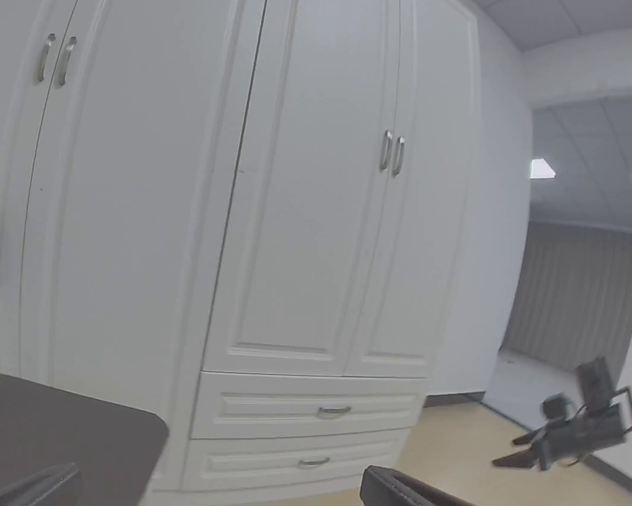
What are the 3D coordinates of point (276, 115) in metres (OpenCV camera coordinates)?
(-0.073, -0.303, 0.675)

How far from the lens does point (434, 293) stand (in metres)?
0.987

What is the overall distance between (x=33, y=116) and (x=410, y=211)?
3.010ft

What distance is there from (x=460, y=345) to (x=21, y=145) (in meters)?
2.364

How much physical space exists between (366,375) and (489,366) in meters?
1.997

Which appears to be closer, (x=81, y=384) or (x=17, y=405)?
(x=17, y=405)

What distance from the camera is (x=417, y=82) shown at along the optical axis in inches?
35.17

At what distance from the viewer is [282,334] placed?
716mm

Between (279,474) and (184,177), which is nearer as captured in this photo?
(184,177)

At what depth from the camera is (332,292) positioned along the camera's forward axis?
2.565 feet

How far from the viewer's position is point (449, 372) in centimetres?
201.9

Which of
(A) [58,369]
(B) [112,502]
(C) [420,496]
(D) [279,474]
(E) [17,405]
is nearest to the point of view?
(C) [420,496]

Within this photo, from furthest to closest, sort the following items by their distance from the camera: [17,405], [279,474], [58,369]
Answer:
[279,474], [58,369], [17,405]

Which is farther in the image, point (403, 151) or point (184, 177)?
point (403, 151)

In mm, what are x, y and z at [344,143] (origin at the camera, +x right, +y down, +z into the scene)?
(76, -262, 770)

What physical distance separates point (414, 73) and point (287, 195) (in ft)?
1.869

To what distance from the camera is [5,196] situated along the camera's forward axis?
0.392m

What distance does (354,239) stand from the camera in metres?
0.803

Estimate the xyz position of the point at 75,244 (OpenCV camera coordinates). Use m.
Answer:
(-0.441, -0.035, 0.469)

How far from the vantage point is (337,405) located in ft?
2.688

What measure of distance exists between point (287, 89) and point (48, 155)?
518mm

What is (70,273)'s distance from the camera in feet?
1.526

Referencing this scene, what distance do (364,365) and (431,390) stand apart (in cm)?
137.8
